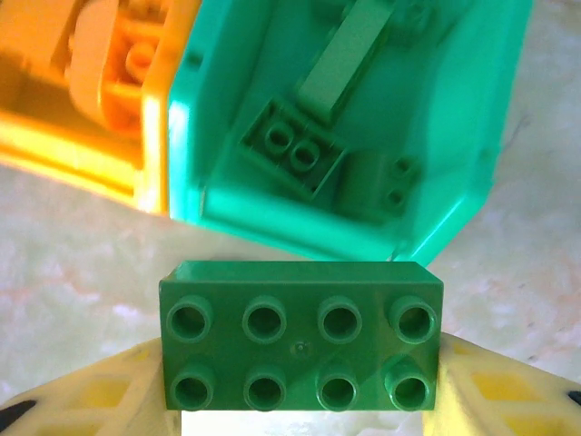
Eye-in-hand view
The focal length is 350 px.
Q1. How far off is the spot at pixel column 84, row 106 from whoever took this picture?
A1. Estimated at 6.6 inches.

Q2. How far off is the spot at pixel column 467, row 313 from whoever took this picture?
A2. Estimated at 8.0 inches.

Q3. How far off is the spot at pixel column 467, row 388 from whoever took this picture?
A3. Estimated at 2.6 inches.

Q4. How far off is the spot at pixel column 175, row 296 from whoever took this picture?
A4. Estimated at 3.0 inches.

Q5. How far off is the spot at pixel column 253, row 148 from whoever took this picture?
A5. Estimated at 7.1 inches.

